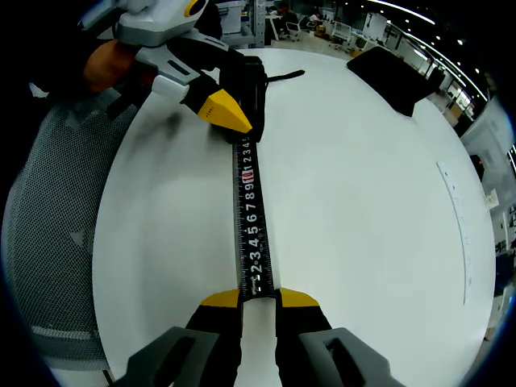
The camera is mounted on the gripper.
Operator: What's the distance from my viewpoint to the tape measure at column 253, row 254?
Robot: ~4.6 inches
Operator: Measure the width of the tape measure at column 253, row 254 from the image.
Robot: ~0.9 inches
